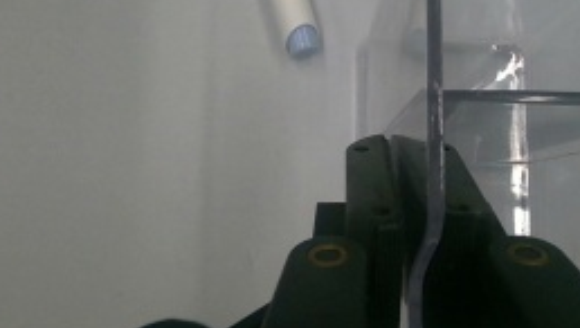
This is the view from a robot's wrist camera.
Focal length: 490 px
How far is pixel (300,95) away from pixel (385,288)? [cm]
They're about 10.7 cm apart.
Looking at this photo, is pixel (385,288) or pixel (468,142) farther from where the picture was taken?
The farther one is pixel (468,142).
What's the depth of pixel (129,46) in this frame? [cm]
17.1 cm or so.
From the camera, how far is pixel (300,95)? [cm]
Roughly 17.0 cm from the viewpoint.
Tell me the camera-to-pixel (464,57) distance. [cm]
That's 17.1 cm.
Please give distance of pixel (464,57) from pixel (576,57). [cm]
About 4.4 cm apart.
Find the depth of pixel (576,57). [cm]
Roughly 17.1 cm.
